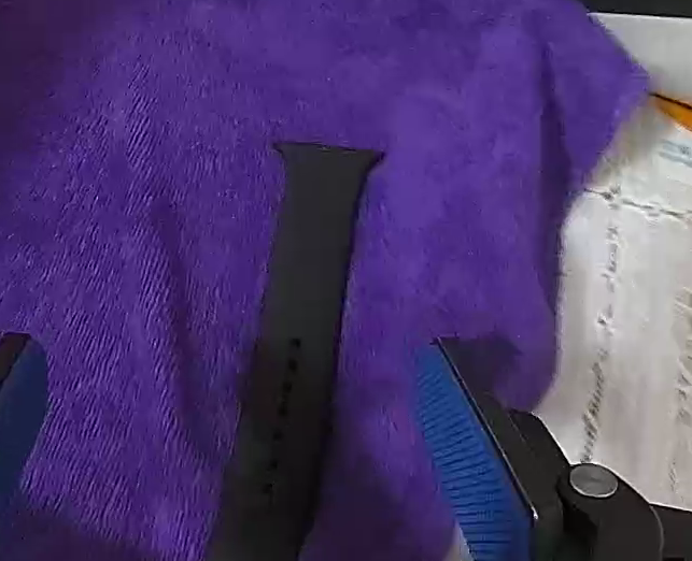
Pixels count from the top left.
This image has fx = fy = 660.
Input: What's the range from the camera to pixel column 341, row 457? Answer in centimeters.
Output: 15.6 centimeters
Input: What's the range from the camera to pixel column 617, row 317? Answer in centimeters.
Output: 18.0 centimeters
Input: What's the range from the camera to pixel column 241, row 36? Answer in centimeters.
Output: 20.4 centimeters
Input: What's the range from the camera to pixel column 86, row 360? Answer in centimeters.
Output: 16.4 centimeters
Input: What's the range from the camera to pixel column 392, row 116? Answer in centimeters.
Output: 19.2 centimeters
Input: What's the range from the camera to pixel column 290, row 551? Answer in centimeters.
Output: 14.4 centimeters
